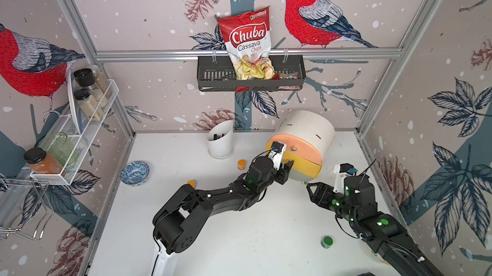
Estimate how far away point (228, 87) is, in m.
0.925
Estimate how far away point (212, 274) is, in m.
0.815
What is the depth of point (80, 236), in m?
0.878
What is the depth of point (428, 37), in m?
0.871
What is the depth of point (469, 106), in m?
0.698
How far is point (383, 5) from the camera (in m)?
0.841
